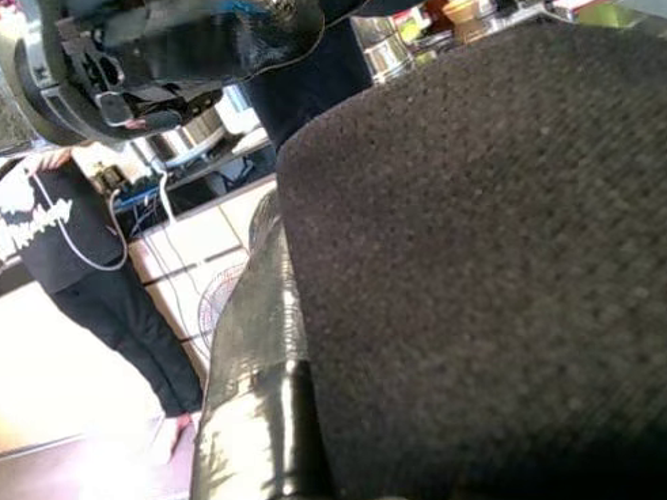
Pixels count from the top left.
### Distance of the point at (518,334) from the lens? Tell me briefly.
64 millimeters from the camera.

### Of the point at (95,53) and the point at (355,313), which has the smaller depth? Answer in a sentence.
The point at (355,313) is the nearer one.

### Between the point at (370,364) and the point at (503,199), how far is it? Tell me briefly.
Close to 27 millimeters.

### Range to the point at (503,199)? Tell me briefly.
About 69 millimeters from the camera.

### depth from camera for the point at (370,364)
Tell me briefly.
71 millimeters from the camera.

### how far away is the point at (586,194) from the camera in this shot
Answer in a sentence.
The camera is 66 millimeters from the point at (586,194).

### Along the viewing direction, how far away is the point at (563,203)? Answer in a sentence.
I'd estimate 66 millimeters.

